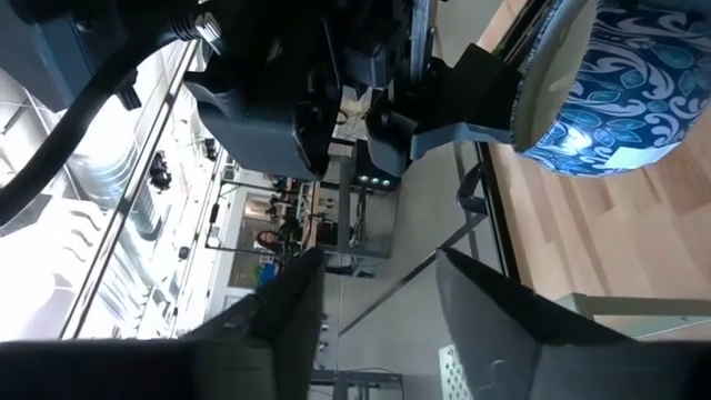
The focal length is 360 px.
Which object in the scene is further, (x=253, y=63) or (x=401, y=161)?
(x=401, y=161)

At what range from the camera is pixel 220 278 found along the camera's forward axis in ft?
13.35

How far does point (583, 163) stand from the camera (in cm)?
10.6

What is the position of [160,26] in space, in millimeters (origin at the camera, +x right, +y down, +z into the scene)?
(-73, -66, 132)

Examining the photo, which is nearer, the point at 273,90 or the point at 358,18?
the point at 273,90

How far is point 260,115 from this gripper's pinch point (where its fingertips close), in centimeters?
6.2

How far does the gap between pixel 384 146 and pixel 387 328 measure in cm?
365.6

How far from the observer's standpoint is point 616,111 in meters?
0.09

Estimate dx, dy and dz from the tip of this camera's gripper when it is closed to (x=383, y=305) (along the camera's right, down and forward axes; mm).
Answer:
(263, 1045, 3665)

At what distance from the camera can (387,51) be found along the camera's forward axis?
0.462 ft

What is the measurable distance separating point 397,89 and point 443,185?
2845 mm

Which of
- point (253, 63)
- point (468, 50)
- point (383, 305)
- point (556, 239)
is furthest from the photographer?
point (383, 305)

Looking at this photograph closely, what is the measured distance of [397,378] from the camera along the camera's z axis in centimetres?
315.4

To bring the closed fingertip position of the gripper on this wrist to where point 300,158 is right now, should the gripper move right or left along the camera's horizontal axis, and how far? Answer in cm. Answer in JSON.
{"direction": "left", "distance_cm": 3.0}

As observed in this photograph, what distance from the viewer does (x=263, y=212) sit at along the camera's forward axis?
4.38 metres

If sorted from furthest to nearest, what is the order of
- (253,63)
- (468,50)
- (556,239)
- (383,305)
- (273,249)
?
1. (273,249)
2. (383,305)
3. (556,239)
4. (468,50)
5. (253,63)

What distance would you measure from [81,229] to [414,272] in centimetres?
262.1

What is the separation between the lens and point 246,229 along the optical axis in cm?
429.8

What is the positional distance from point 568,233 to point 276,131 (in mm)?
491

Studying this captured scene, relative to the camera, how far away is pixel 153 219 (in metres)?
3.57

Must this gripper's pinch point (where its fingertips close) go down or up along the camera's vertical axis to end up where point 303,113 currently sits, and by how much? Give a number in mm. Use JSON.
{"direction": "up", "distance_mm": 48}

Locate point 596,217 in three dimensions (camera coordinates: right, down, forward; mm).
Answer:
(299, 17, 448)

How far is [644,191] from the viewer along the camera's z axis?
1.283 ft

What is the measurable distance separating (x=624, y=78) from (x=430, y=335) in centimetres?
286.6

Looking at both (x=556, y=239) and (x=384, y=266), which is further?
(x=384, y=266)

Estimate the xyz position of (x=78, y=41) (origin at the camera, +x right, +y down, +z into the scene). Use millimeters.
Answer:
(-92, -53, 117)

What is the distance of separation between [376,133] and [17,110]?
122.00 inches
